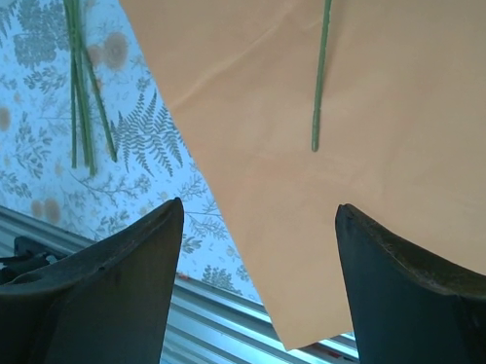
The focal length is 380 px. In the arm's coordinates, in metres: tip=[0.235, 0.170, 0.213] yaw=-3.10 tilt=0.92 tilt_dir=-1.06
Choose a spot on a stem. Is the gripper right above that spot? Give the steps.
Stem: pixel (321, 55)
Spot straight below the gripper: (383, 168)
Gap right in the image ~ -0.055 m
Gap up in the image ~ 0.097 m
Image right, in the arm's axes = (cos(yaw), sin(yaw)) = (cos(-3.10), sin(-3.10)) = (-0.999, -0.042)
Image up, in the arm's axes = (-sin(yaw), cos(yaw)) = (0.042, -0.999)
Move = gap right * image right + gap up * image up = -0.055 * (-0.999, -0.042) + 0.097 * (0.042, -0.999) = (0.059, -0.095) m
Goal = tip + move = (0.235, 0.170) + (0.059, -0.095) = (0.294, 0.075) m
Length of the move = sqrt(0.059**2 + (-0.095)**2) = 0.112 m
Lined up (within 0.02 m)? 0.112 >= 0.02, so no
